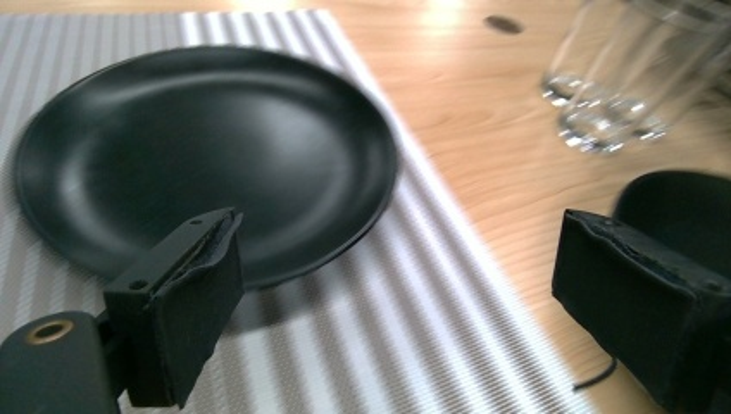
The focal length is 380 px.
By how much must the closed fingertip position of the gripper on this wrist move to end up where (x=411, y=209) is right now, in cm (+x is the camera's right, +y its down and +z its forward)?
(2.1, -0.6, 13.1)

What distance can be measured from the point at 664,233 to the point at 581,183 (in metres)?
0.064

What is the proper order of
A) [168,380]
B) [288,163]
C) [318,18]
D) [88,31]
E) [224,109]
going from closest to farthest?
[168,380]
[288,163]
[224,109]
[88,31]
[318,18]

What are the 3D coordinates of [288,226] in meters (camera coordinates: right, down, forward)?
(-0.043, 0.011, 0.211)

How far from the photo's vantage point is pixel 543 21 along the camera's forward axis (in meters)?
0.495

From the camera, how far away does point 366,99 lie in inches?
10.63

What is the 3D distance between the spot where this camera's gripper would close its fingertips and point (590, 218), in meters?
0.051

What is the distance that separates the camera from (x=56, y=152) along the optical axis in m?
0.207

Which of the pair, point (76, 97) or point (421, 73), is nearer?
point (76, 97)

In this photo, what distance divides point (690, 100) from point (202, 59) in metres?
0.398

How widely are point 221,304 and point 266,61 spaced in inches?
10.02

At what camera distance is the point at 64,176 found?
0.201 m

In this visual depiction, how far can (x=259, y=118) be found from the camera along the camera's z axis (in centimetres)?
26.9

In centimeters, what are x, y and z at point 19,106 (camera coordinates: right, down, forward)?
(-23.5, -6.9, 25.3)

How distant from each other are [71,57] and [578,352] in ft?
1.348

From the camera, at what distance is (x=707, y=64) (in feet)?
0.899

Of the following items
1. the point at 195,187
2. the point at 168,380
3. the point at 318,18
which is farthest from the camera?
the point at 318,18

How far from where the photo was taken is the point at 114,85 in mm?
246

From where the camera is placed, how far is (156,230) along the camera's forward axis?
7.85 inches

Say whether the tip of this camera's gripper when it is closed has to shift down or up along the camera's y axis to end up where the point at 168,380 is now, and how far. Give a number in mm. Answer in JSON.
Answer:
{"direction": "down", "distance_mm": 22}

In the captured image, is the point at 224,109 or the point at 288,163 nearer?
the point at 288,163

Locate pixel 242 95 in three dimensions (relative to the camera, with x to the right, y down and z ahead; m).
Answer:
(-0.092, -0.083, 0.280)

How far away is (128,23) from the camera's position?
0.342 m

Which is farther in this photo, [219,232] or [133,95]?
[133,95]

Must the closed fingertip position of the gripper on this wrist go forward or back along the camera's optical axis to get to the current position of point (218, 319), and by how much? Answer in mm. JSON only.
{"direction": "back", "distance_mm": 37}

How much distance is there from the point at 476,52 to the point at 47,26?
1.327 feet

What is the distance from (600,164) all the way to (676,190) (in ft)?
0.208
